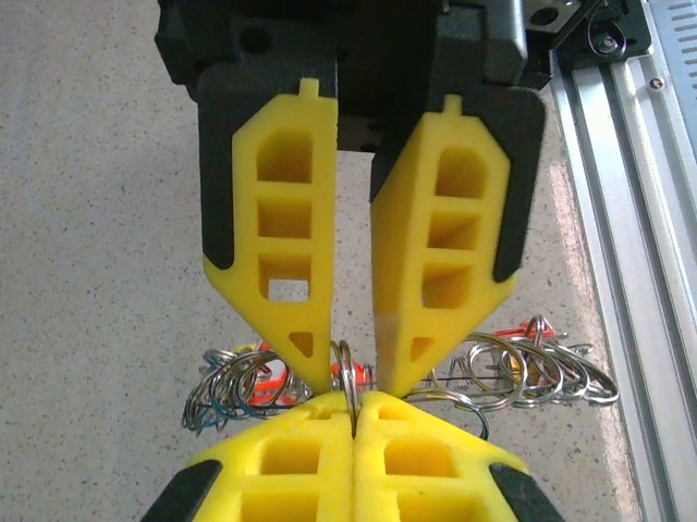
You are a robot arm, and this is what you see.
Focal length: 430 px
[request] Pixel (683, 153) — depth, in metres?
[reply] 0.328
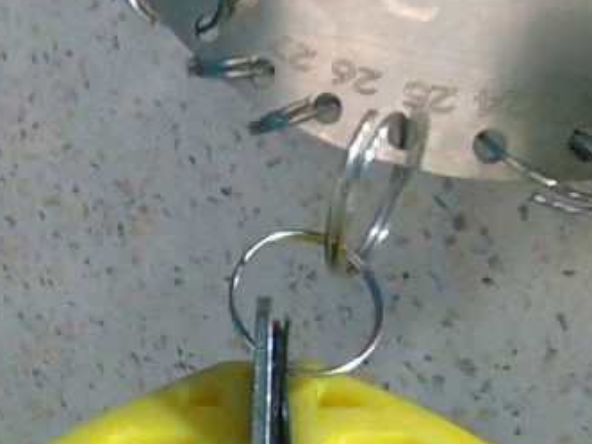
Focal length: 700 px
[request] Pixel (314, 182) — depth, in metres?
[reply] 0.140
